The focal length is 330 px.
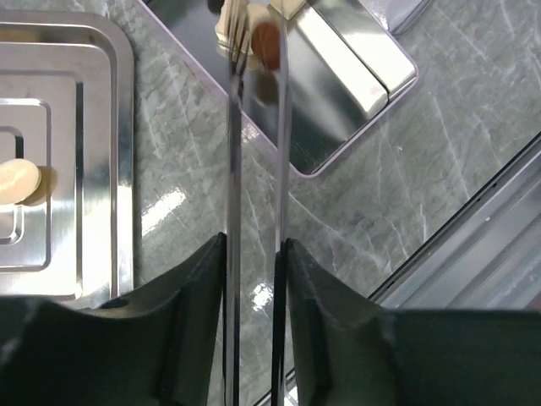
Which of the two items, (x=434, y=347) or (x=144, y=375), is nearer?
(x=434, y=347)

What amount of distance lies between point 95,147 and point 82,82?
0.052m

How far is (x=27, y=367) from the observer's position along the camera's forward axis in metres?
0.035

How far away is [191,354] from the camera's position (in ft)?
0.295

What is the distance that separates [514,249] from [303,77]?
23.3 centimetres

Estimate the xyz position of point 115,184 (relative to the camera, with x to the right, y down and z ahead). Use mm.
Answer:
(-119, -16, 254)

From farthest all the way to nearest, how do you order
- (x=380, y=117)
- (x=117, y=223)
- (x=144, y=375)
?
(x=380, y=117) > (x=117, y=223) > (x=144, y=375)

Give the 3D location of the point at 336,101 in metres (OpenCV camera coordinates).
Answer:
(0.055, -0.085, 0.271)

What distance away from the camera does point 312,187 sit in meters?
0.270

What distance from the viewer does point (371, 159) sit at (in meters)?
0.275

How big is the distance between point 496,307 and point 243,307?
0.708ft

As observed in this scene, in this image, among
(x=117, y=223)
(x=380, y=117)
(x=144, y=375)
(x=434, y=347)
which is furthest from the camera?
(x=380, y=117)

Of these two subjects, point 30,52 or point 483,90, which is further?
point 483,90

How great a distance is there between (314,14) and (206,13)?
0.287ft

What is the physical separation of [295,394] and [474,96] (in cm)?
29.2

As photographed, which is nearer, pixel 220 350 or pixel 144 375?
pixel 144 375

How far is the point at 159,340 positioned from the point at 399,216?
0.817 feet

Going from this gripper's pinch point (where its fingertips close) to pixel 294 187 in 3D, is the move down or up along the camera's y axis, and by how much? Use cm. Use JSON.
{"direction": "up", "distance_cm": 3.2}

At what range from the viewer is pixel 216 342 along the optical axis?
0.260 metres

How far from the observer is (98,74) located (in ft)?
0.844

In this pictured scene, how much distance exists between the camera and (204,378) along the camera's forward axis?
10.8cm

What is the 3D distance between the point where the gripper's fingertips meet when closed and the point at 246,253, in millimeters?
117

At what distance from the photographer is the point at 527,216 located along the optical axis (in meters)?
0.286

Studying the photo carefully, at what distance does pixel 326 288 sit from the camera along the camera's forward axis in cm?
8.9

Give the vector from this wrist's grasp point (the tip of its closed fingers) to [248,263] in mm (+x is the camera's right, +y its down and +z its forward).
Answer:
(-10, 29, 115)

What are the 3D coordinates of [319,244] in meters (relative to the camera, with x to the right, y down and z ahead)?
(0.040, 0.032, 0.270)

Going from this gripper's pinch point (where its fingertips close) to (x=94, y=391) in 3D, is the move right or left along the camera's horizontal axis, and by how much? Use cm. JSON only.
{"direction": "left", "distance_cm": 2.0}
